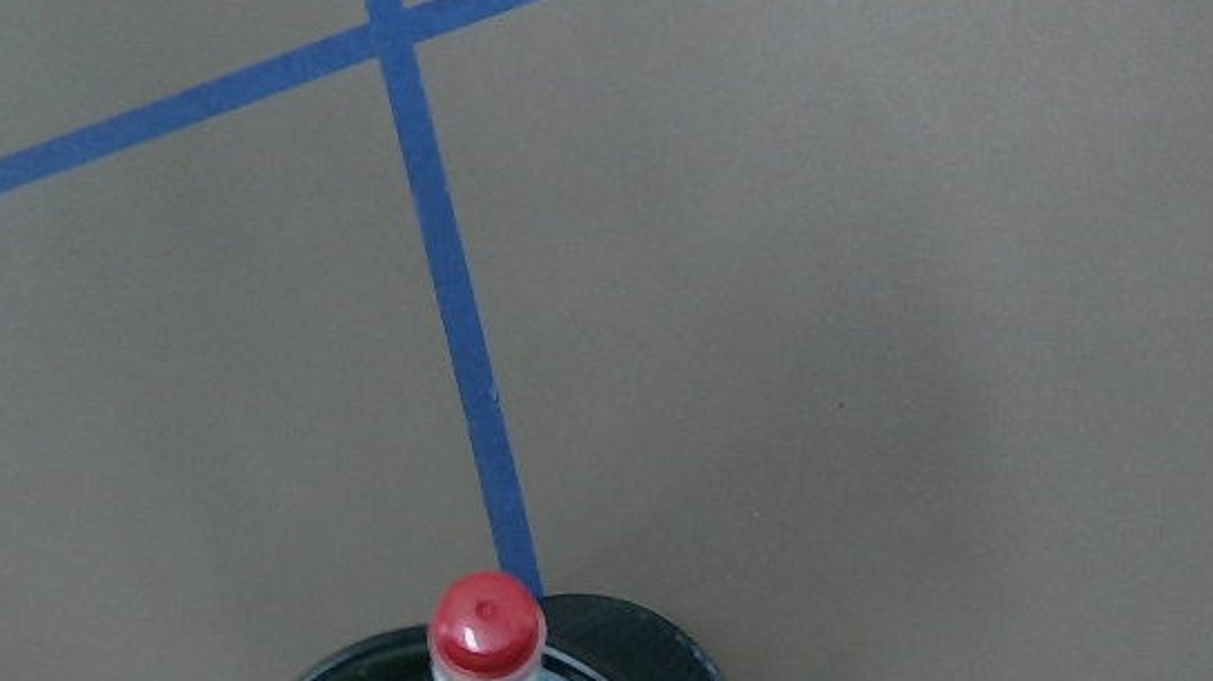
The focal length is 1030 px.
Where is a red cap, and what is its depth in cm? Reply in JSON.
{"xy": [488, 626], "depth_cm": 13.6}
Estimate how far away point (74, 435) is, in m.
0.290
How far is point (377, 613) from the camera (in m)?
0.271
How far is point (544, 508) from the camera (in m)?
0.263
